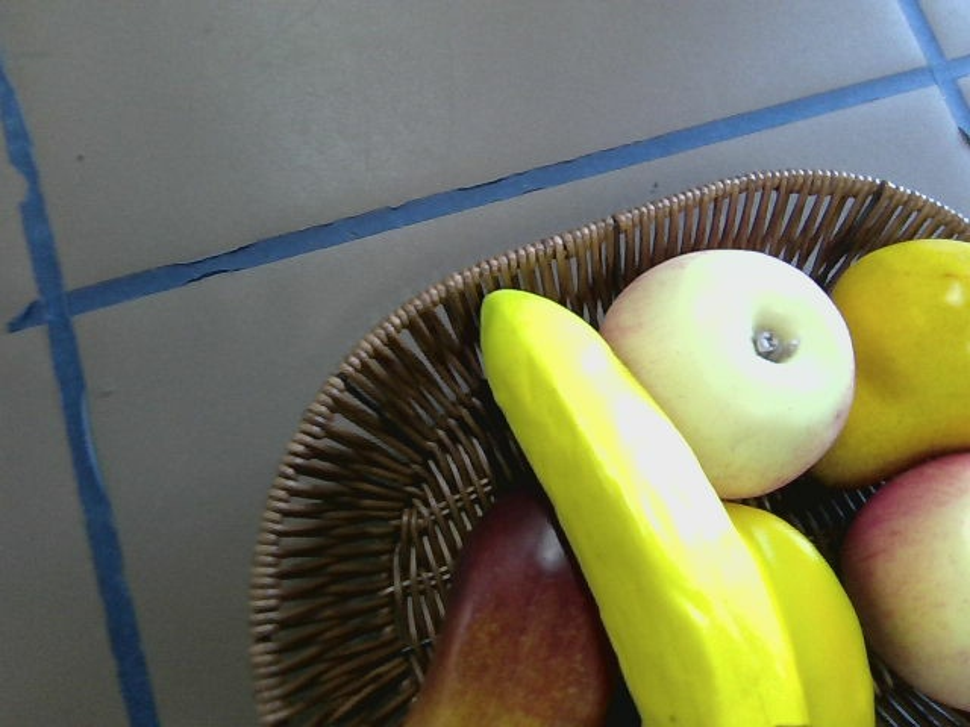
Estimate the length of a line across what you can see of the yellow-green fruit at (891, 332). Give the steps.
Real size ≈ 7.9 cm
Opposite edges: (891, 246), (891, 474)
Apparent size = 474 − 246 = 228 px
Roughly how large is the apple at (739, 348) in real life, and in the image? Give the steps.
Real size ≈ 7.6 cm
Opposite edges: (673, 258), (819, 457)
Apparent size = √((819 − 673)² + (457 − 258)²) = 247 px
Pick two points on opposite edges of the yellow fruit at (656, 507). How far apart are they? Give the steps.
Real size ≈ 4.0 cm
Opposite edges: (571, 546), (709, 483)
Apparent size = √((709 − 571)² + (546 − 483)²) = 152 px
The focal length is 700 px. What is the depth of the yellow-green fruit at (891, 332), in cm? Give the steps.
Distance from the camera = focal length × real size / apparent size = 700 × 7.9 / 228 = 24.3 cm
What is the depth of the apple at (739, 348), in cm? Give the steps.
Distance from the camera = focal length × real size / apparent size = 700 × 7.6 / 247 = 21.5 cm
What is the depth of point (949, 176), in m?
0.320
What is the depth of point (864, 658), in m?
0.212
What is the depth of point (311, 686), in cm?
21.7
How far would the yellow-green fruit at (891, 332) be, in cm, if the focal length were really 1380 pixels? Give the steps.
Distance from the camera = focal length × real size / apparent size = 1380 × 7.9 / 228 = 47.8 cm
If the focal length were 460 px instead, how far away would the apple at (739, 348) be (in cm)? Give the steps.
Distance from the camera = focal length × real size / apparent size = 460 × 7.6 / 247 = 14.2 cm
